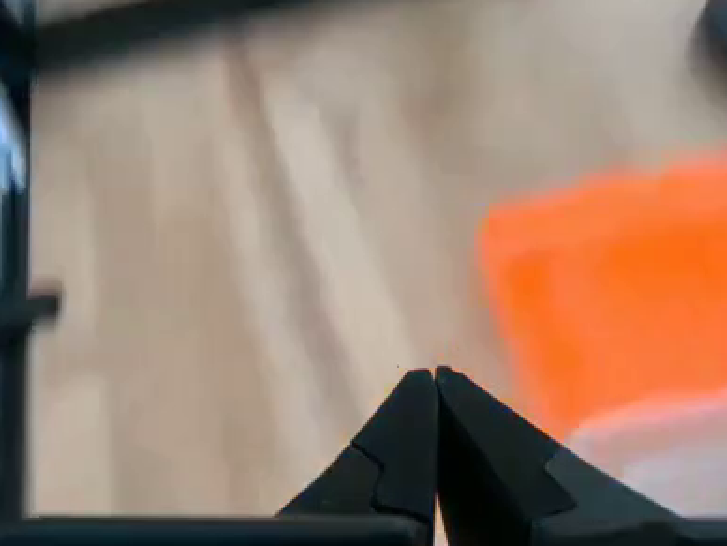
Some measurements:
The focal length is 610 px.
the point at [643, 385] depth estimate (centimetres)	31.9
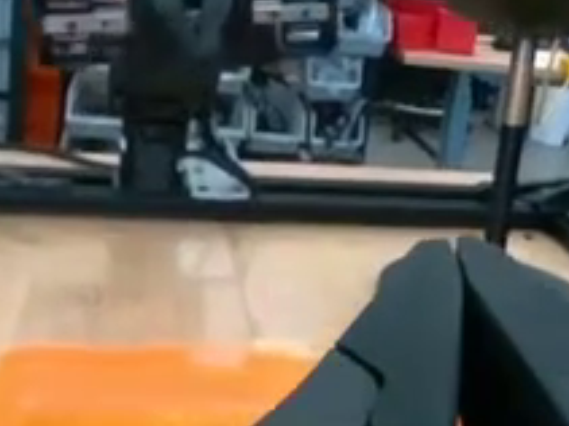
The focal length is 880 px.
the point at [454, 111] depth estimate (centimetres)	270.2
